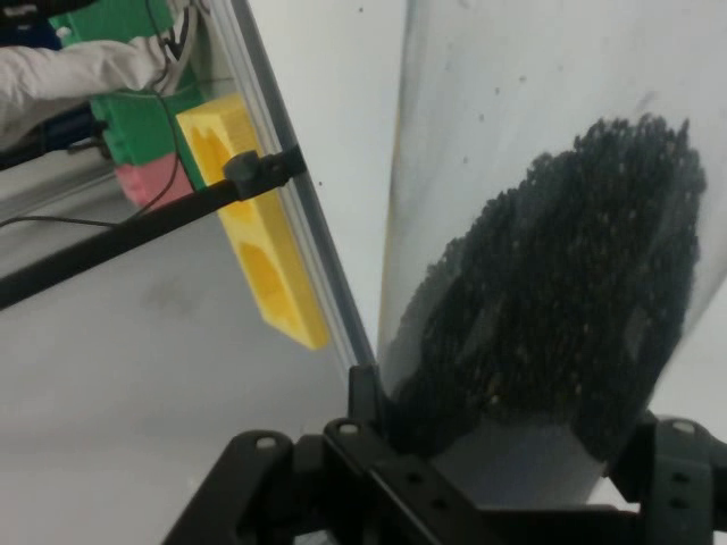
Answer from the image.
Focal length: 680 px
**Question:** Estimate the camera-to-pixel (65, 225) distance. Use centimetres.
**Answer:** 281

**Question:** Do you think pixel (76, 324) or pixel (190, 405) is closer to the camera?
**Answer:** pixel (190, 405)

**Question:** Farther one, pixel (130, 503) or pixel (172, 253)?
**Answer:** pixel (172, 253)

